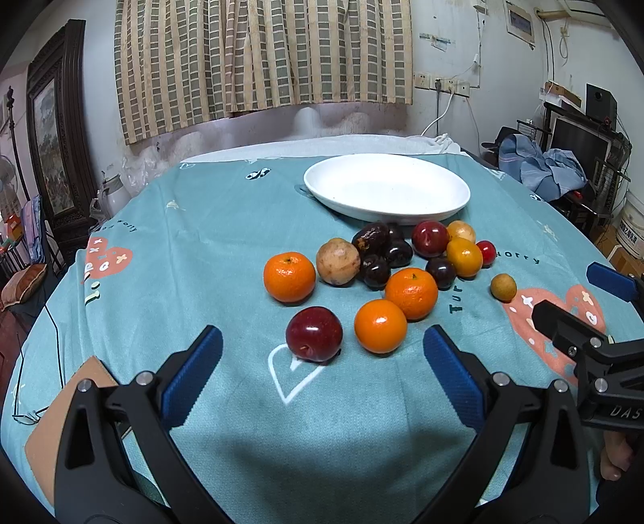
What depth does the camera see the point at (366, 440) at?
(A) 6.6 in
(B) 4.6 in
(C) 3.2 in

B

What depth does the camera see the point at (405, 435) at?
(A) 8.2 in
(B) 4.5 in

B

What depth does the camera see the point at (475, 127) at?
(A) 67.7 in
(B) 41.9 in
(C) 25.9 in
(D) 16.0 in

B

